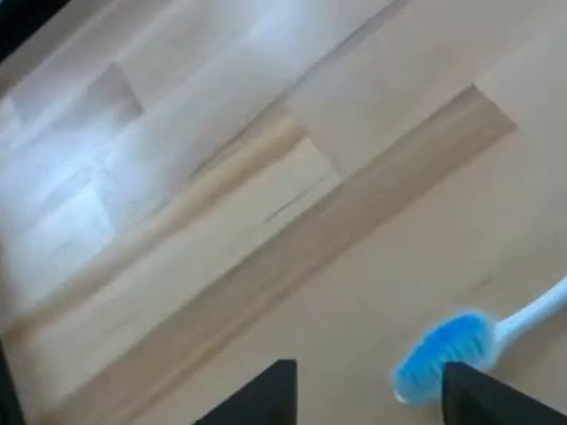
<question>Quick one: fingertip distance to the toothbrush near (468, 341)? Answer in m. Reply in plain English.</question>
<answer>About 0.043 m from the toothbrush near (468, 341).</answer>
